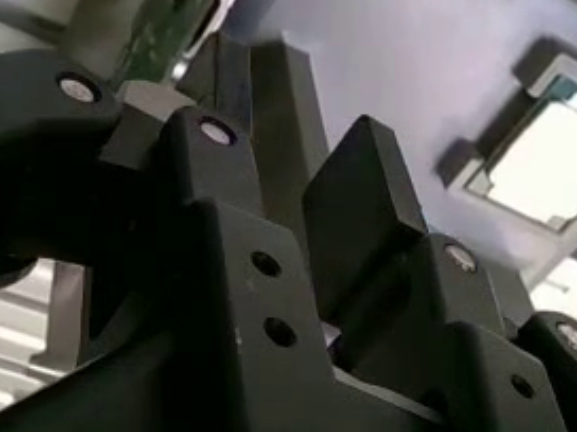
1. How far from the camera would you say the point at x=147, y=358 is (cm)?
About 8.0 centimeters.
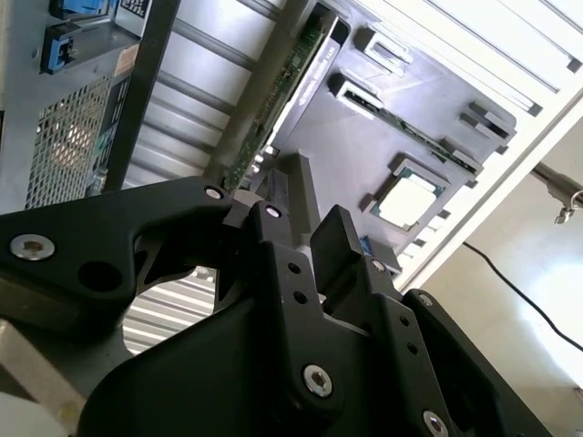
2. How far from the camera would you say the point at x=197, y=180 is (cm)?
About 11.0 centimeters.
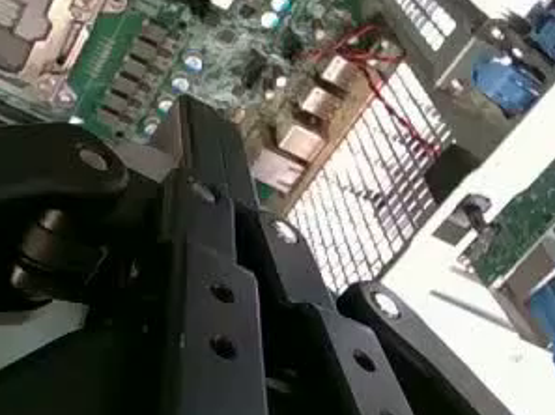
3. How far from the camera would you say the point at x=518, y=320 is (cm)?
About 35.6 centimeters.
